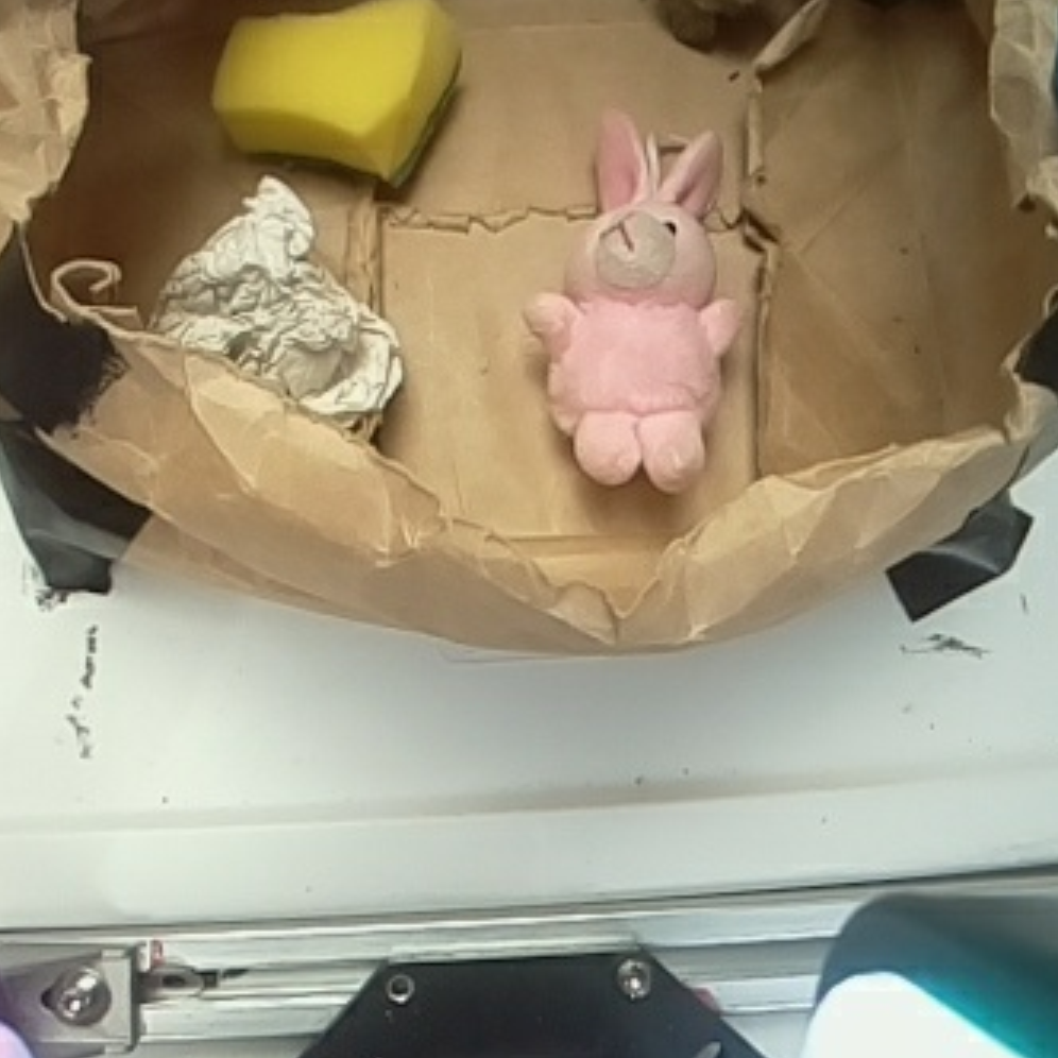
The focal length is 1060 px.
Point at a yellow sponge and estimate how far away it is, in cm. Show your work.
Pixel: (345, 84)
Edge pixels: (318, 157), (351, 8)
Size in the image = √((351 - 318)² + (157 - 8)²) = 153 px
Actual size ≈ 3.8 cm
Depth = focal length · actual size / size in the image = 1060 · 3.8 / 153 = 26.3 cm
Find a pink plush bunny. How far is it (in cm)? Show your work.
Pixel: (635, 336)
Edge pixels: (564, 285), (737, 330)
Size in the image = √((737 - 564)² + (330 - 285)²) = 179 px
Actual size ≈ 4.5 cm
Depth = focal length · actual size / size in the image = 1060 · 4.5 / 179 = 26.6 cm
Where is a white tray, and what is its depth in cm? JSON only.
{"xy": [154, 753], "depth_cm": 28.9}
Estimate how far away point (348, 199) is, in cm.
29.4
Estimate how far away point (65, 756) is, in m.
0.290
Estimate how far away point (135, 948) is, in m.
0.285
